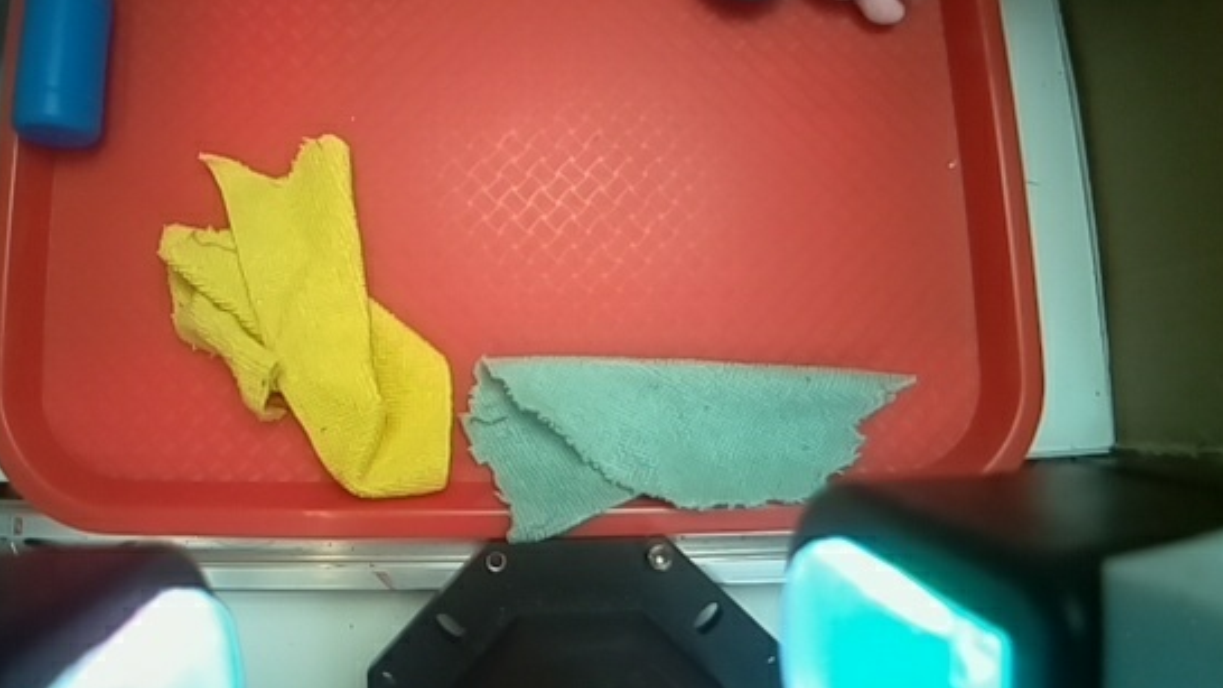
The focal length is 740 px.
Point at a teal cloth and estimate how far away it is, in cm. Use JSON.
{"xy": [679, 431], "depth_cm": 28.9}
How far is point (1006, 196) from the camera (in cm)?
29.2
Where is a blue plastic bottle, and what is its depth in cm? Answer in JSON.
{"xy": [63, 16], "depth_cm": 28.6}
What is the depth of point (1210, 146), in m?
0.254
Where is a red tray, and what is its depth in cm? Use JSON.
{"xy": [576, 39], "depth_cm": 31.0}
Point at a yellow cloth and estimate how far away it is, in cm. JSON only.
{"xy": [307, 321], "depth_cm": 28.8}
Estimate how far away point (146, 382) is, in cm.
29.3
